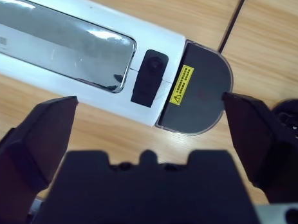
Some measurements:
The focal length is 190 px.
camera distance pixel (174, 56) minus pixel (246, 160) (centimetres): 6.7
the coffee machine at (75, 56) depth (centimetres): 15.9
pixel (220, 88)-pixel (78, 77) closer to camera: pixel (78, 77)
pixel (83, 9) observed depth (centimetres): 16.3
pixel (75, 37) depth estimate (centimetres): 15.7
